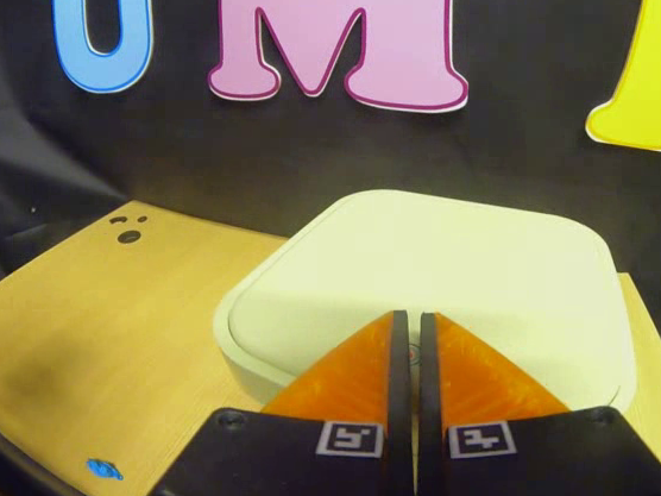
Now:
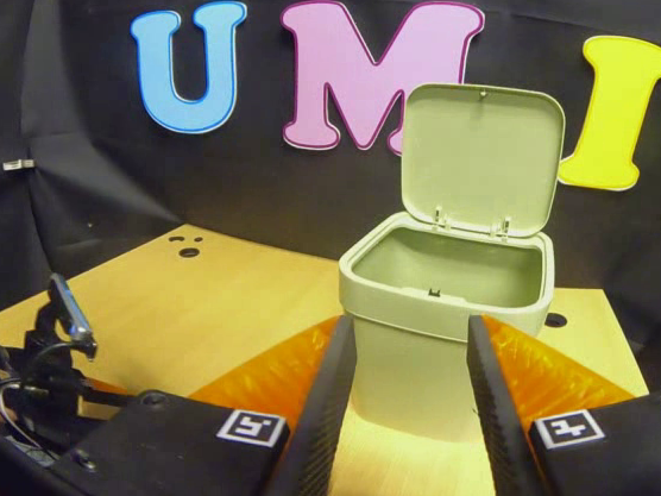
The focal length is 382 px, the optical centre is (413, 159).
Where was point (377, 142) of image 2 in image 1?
[331, 84]
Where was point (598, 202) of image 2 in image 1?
[636, 167]
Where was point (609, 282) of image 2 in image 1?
[639, 265]
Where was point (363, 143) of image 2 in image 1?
[311, 87]
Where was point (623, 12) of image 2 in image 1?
out of view
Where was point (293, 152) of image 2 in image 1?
[224, 106]
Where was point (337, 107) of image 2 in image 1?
[273, 39]
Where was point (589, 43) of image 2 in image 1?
out of view
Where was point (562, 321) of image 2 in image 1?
hidden
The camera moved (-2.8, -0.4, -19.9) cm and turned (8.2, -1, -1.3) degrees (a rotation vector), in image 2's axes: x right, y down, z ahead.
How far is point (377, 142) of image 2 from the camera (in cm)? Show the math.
In image 1: (331, 84)
Lens distortion: too large to triangulate
Depth by eye ≈ 69.1 cm
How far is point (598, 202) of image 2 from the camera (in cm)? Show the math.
In image 1: (636, 167)
Lens distortion: too large to triangulate
Depth by eye ≈ 65.0 cm
